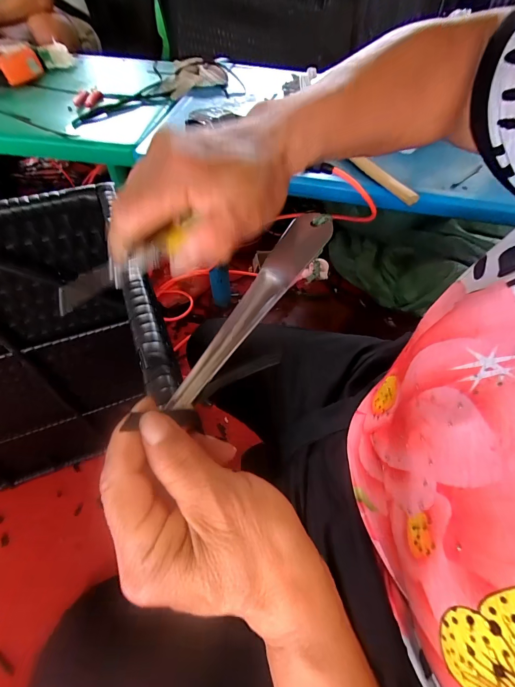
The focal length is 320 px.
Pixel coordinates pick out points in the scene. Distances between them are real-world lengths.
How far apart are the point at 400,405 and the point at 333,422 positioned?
11.2 cm

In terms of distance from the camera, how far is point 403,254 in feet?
3.356

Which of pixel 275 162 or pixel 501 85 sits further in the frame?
pixel 501 85

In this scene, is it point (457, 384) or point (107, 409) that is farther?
point (107, 409)

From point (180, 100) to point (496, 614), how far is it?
0.985 meters

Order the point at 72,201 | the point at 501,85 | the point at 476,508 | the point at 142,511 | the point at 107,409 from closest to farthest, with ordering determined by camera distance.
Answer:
1. the point at 142,511
2. the point at 476,508
3. the point at 501,85
4. the point at 72,201
5. the point at 107,409

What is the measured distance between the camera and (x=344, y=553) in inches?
10.24

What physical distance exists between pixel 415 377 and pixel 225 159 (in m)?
0.178

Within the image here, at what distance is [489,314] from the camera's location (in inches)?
7.46

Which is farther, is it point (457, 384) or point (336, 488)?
point (336, 488)

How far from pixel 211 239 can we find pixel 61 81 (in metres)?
1.107

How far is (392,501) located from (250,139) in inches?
9.17

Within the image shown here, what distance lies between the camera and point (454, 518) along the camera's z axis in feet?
0.506

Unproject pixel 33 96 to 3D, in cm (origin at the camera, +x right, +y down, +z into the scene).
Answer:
(-56.6, -62.5, 80.8)

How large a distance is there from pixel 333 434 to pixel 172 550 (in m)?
0.230

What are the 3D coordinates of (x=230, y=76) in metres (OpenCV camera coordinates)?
(-0.071, -0.688, 0.823)

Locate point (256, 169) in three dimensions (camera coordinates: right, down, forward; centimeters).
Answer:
(-0.1, -9.3, 17.1)

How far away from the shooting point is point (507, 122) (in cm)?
21.3

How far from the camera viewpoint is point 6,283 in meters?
0.386

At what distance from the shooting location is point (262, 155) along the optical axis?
17.5cm

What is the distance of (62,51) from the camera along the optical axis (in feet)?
2.996

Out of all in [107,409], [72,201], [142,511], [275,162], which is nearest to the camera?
[142,511]

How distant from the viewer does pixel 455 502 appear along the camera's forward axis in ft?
0.516
